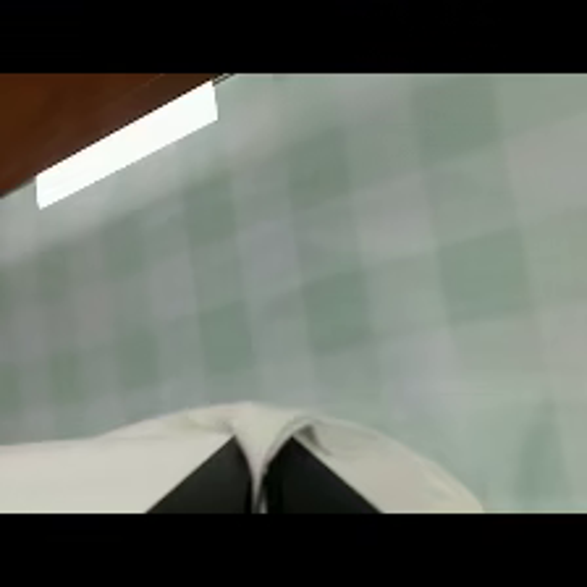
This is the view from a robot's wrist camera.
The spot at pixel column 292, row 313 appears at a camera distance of 35.1 centimeters.
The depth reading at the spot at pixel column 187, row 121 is 40.5 centimeters.
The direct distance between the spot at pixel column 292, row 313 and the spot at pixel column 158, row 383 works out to 11.3 centimeters.
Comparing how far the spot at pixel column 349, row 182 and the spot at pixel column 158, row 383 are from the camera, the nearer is the spot at pixel column 349, row 182.
